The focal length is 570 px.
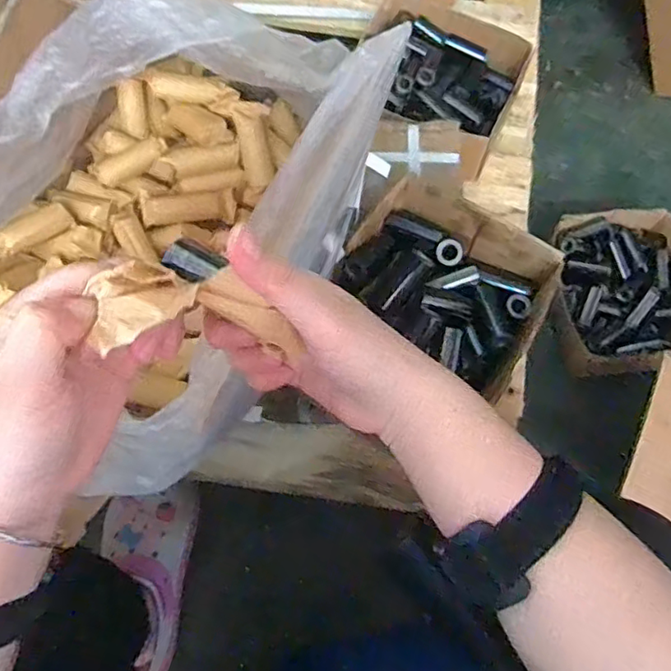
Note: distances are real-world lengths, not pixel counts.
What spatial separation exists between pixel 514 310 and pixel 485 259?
0.052 meters

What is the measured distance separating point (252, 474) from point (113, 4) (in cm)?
43.8

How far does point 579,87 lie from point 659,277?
14.27 inches

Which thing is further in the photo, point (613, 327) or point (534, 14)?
point (534, 14)

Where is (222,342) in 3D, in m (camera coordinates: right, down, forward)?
(-0.055, 0.003, 0.281)

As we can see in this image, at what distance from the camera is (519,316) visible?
1.584 ft

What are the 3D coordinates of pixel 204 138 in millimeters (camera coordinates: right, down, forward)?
(-112, -167, 488)

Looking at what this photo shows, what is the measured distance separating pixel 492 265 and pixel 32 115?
373 mm

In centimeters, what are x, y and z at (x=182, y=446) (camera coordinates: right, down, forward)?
(-8.6, 6.2, 32.1)

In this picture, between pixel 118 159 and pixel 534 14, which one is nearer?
pixel 118 159

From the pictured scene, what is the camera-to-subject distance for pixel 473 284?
485 mm

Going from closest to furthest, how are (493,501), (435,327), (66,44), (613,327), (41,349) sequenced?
(41,349)
(493,501)
(66,44)
(435,327)
(613,327)

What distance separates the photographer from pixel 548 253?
1.545ft

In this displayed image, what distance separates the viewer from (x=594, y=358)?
689 millimetres

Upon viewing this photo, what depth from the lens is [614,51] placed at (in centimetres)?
86.7

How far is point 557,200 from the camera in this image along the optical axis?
0.852m

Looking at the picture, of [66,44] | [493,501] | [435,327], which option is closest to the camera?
[493,501]

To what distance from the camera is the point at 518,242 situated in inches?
19.05

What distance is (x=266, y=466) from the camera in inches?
23.99

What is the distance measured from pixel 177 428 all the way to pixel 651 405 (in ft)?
1.529

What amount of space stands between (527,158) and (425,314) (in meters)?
0.372

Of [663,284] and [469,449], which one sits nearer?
[469,449]

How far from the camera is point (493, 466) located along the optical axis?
24.7 cm
